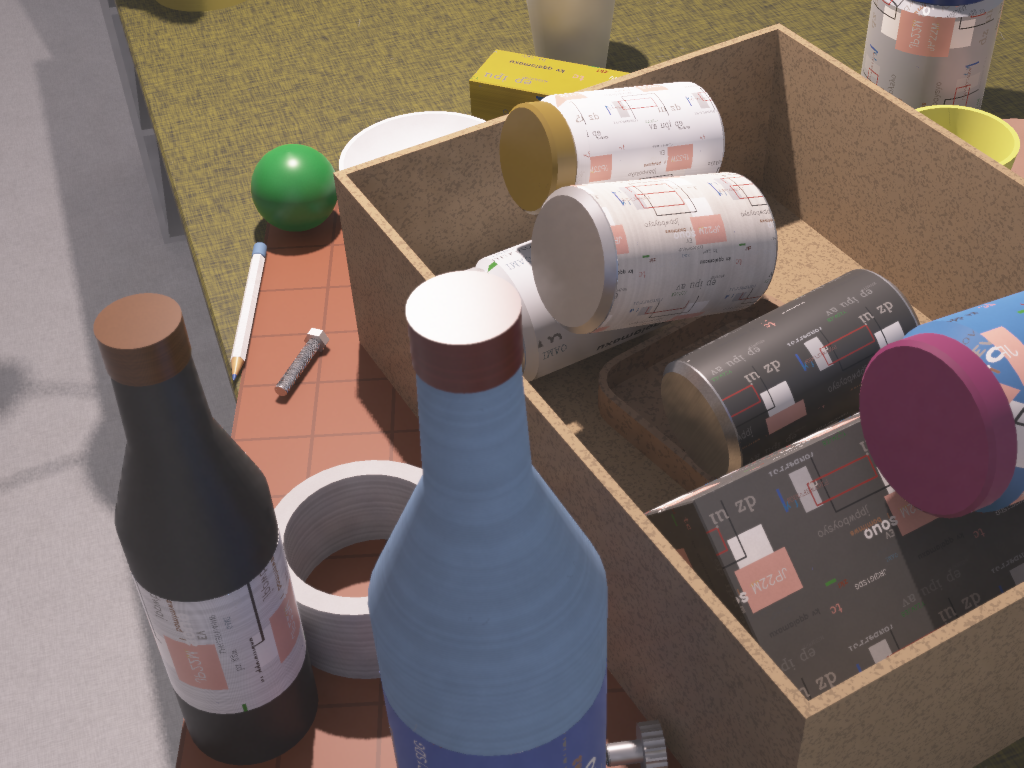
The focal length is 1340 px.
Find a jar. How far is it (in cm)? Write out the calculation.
Position in the image: (609, 139)
Opposite edges: (501, 164), (719, 114)
Size in the image = √((719 − 501)² + (164 − 114)²) = 224 px
Real size ≈ 12.1 cm
Distance = focal length × real size ÷ size in the image = 1340 × 12.1 ÷ 224 = 72.4 cm
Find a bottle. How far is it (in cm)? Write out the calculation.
Position in the image: (203, 546)
Opposite edges: (125, 554), (271, 502)
Size in the image = √((271 − 125)² + (554 − 502)²) = 155 px
Real size ≈ 5.8 cm
Distance = focal length × real size ÷ size in the image = 1340 × 5.8 ÷ 155 = 50.1 cm
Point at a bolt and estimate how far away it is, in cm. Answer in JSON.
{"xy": [640, 748], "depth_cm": 57.4}
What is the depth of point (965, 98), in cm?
90.8
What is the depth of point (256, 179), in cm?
86.0
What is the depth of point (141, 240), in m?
2.310
